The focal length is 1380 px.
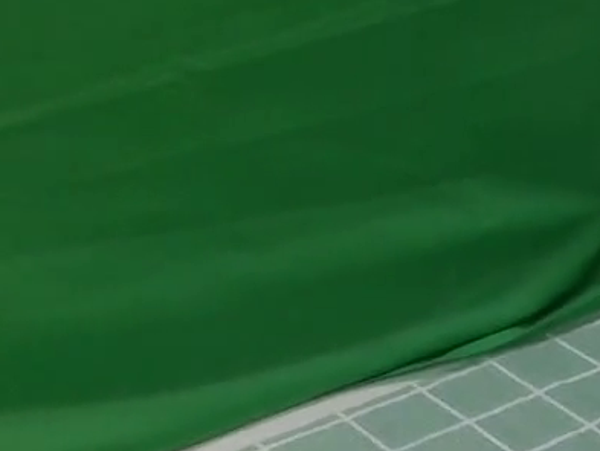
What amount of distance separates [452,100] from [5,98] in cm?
22.8

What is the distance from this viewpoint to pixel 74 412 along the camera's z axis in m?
0.64

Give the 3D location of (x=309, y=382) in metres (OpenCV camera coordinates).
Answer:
(0.004, 0.080, 0.707)

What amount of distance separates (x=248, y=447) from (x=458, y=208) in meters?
0.17

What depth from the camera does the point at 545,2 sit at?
714mm

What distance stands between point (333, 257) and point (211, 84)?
0.384 feet

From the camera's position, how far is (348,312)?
2.339 feet

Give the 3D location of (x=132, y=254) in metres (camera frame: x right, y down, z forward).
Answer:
(-0.073, 0.014, 0.633)

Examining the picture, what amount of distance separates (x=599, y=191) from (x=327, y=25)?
22.6cm

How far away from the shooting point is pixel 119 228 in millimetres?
625

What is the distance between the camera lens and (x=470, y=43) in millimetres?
697

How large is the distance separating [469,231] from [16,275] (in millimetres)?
247

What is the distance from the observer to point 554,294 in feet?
2.59

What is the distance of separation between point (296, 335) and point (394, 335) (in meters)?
0.06

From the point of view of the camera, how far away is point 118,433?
0.65 metres

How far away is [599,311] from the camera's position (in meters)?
0.80

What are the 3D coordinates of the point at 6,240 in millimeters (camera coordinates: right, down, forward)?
(-118, 8, 599)

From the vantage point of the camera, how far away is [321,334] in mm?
707
